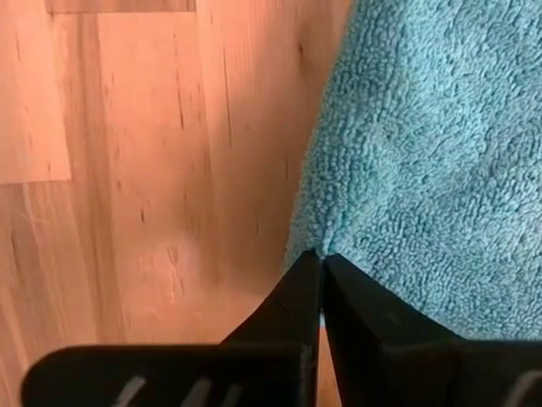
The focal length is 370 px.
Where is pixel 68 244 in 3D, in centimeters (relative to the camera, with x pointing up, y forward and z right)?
(-1.3, 12.0, -6.5)

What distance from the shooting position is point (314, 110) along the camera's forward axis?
12.3 centimetres

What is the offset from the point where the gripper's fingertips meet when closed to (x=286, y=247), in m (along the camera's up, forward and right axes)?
(0.004, 0.020, -0.010)

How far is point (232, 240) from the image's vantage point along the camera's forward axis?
0.126 meters

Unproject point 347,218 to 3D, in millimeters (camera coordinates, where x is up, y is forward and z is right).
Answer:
(-5, 118, 25)

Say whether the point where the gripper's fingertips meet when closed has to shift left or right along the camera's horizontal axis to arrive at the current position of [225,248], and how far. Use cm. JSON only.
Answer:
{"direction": "left", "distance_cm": 3.1}

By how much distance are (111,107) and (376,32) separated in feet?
0.280

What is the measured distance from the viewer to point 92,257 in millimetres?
121

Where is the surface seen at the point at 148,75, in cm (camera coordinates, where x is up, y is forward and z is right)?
(4.0, 11.5, -3.8)

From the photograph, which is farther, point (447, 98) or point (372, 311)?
point (447, 98)

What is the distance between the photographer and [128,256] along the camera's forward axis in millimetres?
123

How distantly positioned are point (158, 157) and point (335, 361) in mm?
81

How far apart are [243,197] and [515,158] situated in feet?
0.318

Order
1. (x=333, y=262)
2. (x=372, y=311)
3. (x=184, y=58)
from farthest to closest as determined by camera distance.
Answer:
(x=184, y=58) > (x=333, y=262) > (x=372, y=311)

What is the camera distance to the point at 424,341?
0.185 ft

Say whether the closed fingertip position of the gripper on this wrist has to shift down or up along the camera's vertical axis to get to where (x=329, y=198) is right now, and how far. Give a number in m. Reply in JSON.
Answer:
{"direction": "up", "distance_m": 0.020}

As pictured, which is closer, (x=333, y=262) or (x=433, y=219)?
(x=333, y=262)

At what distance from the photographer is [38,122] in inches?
4.48

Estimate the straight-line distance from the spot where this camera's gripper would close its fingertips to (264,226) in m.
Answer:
0.027

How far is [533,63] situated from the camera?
12.0 cm

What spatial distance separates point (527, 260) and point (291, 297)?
10.9 centimetres

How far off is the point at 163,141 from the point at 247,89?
0.105 feet

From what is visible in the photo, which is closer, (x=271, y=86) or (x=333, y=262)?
(x=333, y=262)

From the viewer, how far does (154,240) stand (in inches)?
4.84

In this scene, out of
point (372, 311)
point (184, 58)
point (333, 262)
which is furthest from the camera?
point (184, 58)

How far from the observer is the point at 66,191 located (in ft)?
0.386

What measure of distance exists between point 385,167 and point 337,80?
0.105ft
